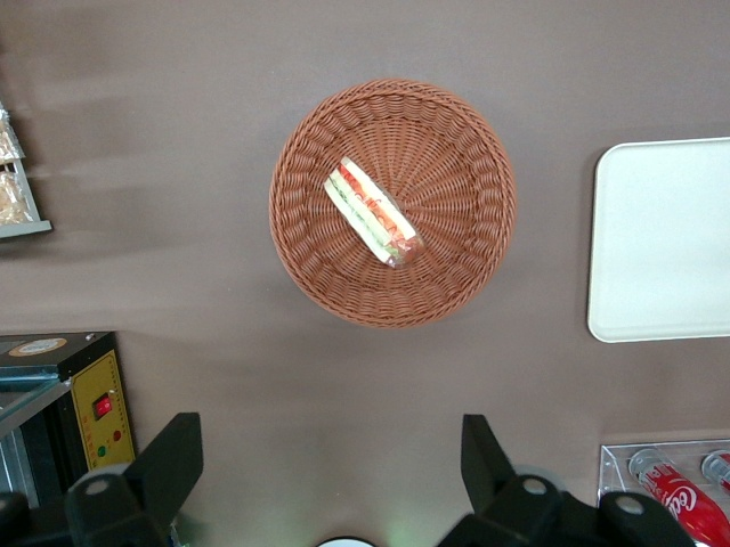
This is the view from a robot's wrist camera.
the basket seen at column 457, row 275 physical width = 29.2 centimetres
camera depth of the basket seen at column 457, row 275 = 57.1 centimetres
width across the sandwich seen at column 372, row 213 = 5.1 centimetres
distance from camera to the sandwich seen at column 372, row 213 = 48.6 centimetres
